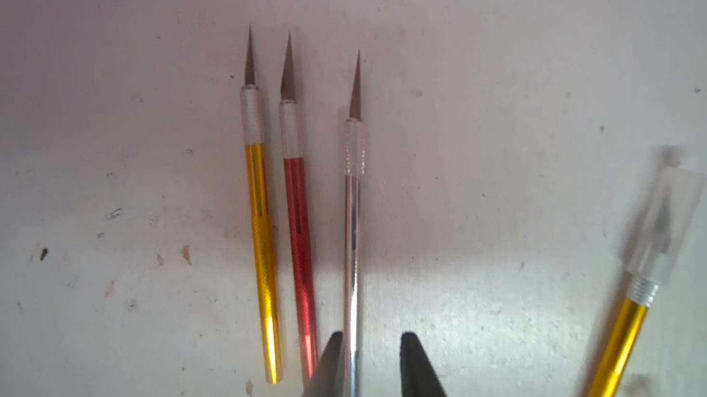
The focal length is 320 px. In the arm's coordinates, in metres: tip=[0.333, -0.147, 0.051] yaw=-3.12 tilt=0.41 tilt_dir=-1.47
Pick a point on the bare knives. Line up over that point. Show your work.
Bare knives: pixel (300, 246)
Spot straight below the gripper: (374, 293)
Error right in the image: about -0.031 m
Error up in the image: about 0.020 m
Image right, in the arm's axes = (cos(yaw), sin(yaw)) = (cos(-3.12), sin(-3.12)) = (-1.000, -0.022)
Image up, in the arm's axes = (-sin(yaw), cos(yaw)) = (0.022, -1.000)
Move = error right * image right + error up * image up = -0.031 * (-1.000, -0.022) + 0.020 * (0.022, -1.000) = (0.031, -0.019) m
New position = tip + move = (0.333, -0.147) + (0.031, -0.019) = (0.364, -0.166) m
Length of the move = sqrt(0.031^2 + (-0.019)^2) = 0.036 m
Lined up to begin with (within 0.02 m)? 0.036 >= 0.02, so no
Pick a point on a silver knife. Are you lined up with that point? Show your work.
Silver knife: pixel (351, 266)
Spot straight below the gripper: (374, 293)
Error right in the image: about -0.010 m
Error up in the image: about 0.010 m
Image right, in the arm's axes = (cos(yaw), sin(yaw)) = (cos(-3.12), sin(-3.12)) = (-1.000, -0.022)
Image up, in the arm's axes = (-sin(yaw), cos(yaw)) = (0.022, -1.000)
Move = error right * image right + error up * image up = -0.010 * (-1.000, -0.022) + 0.010 * (0.022, -1.000) = (0.010, -0.010) m
New position = tip + move = (0.333, -0.147) + (0.010, -0.010) = (0.343, -0.157) m
Length of the move = sqrt(0.010^2 + (-0.010)^2) = 0.014 m
Lined up (within 0.02 m)? 0.014 < 0.02, so yes
